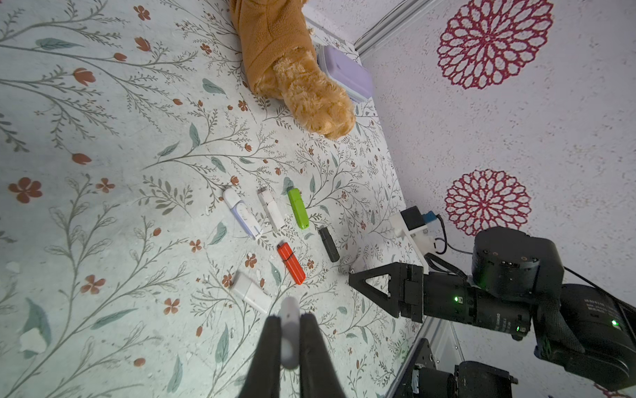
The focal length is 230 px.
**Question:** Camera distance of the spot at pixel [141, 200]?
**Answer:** The camera is 209 millimeters from the spot at pixel [141, 200].

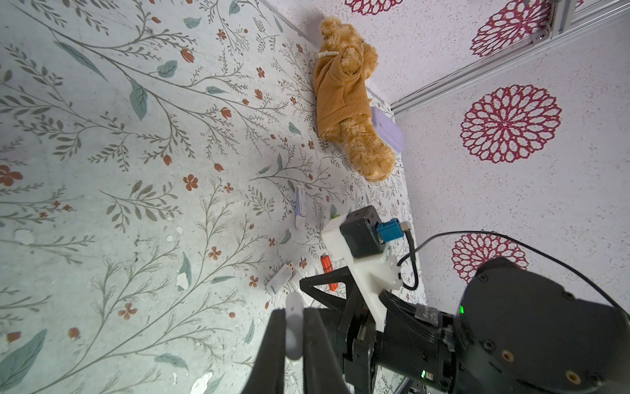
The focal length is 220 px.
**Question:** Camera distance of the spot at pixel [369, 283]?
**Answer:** The camera is 181 millimeters from the spot at pixel [369, 283].

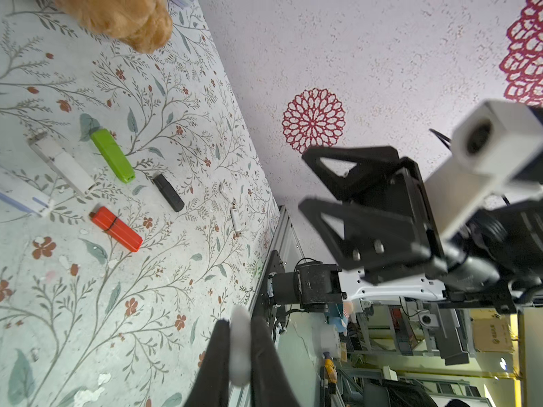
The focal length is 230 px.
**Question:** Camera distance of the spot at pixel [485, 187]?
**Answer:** The camera is 170 millimeters from the spot at pixel [485, 187].

